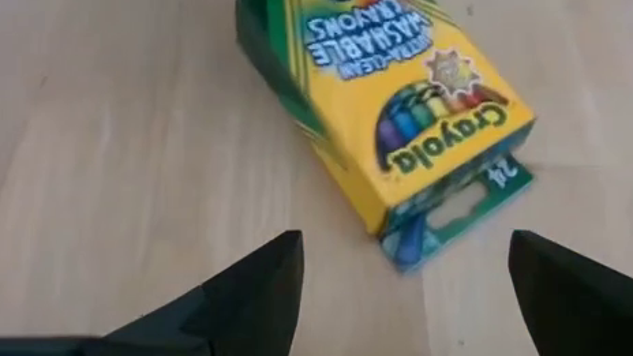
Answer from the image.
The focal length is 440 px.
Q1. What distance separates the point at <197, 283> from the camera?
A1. 14.5 cm

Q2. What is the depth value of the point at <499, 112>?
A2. 15.2 cm

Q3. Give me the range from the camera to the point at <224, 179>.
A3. 16.0 cm

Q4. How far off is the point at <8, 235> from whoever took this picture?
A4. 14.6 cm

